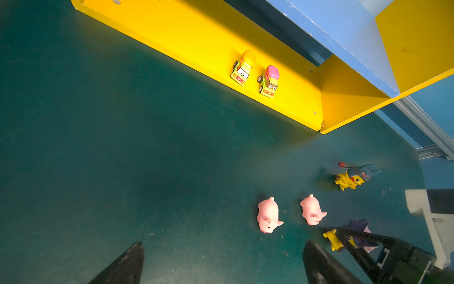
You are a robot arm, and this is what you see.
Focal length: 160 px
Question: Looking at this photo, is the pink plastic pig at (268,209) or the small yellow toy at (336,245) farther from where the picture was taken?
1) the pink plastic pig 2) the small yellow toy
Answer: 2)

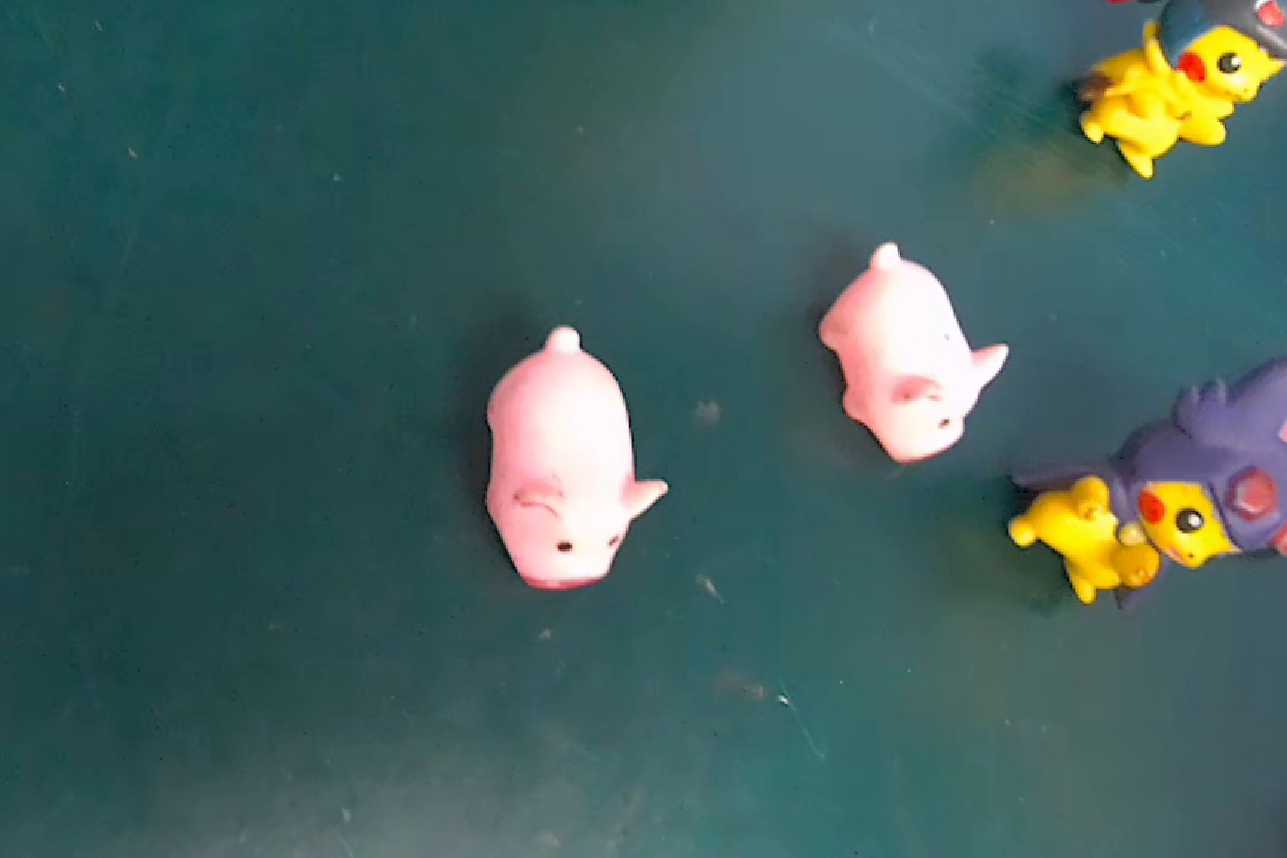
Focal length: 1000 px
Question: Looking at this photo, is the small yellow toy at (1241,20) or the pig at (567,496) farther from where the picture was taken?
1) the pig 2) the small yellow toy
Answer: 2)

